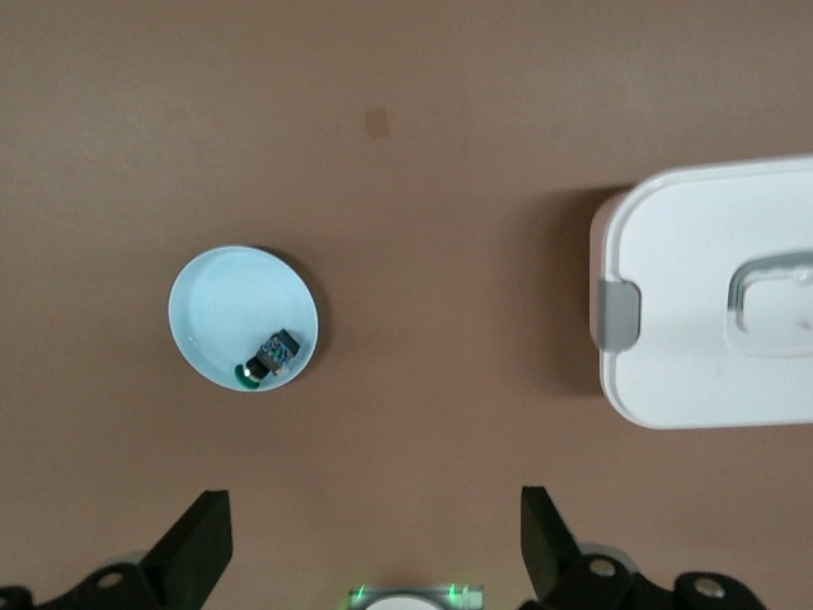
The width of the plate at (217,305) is 19 cm.
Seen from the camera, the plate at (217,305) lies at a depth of 61 cm.
